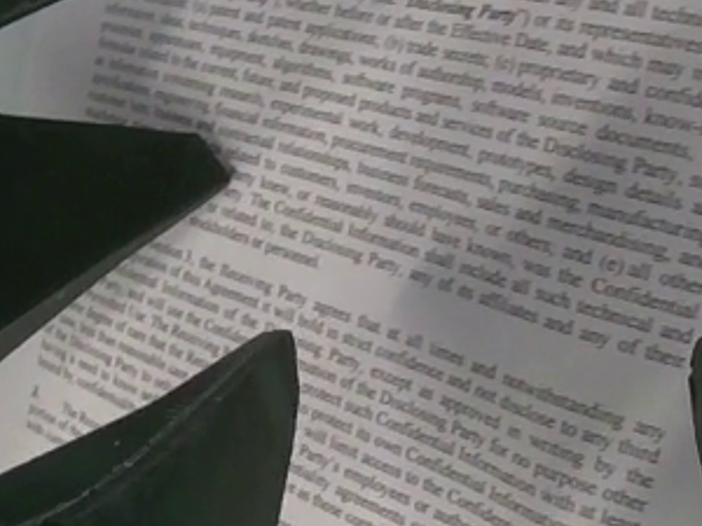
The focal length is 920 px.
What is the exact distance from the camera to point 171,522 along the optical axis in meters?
0.10

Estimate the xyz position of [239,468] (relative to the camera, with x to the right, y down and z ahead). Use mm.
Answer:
(-14, 26, 121)

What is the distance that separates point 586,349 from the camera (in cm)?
16.0

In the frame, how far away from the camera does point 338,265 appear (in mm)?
196

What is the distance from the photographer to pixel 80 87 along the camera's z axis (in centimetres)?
24.8

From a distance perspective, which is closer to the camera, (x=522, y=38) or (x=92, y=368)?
(x=522, y=38)

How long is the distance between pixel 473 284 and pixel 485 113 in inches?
1.29

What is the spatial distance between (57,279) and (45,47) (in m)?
0.08

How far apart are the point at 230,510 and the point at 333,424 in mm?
78

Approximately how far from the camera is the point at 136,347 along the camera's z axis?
0.764 ft

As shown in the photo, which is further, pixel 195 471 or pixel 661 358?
pixel 661 358

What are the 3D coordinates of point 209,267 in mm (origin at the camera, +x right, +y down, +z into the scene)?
(-32, 1, 219)

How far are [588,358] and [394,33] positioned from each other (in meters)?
0.08

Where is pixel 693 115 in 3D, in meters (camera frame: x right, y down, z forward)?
(0.058, -0.025, 0.148)

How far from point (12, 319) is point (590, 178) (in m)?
0.12

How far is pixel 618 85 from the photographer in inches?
6.16

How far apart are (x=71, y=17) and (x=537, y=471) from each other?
17.0 cm

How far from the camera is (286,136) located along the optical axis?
0.673 feet

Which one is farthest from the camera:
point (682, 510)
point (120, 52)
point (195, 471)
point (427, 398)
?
point (120, 52)

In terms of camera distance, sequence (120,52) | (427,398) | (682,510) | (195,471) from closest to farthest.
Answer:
1. (195,471)
2. (682,510)
3. (427,398)
4. (120,52)

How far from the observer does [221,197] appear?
217 millimetres

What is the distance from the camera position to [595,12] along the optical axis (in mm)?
160

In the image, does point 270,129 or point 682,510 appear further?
point 270,129
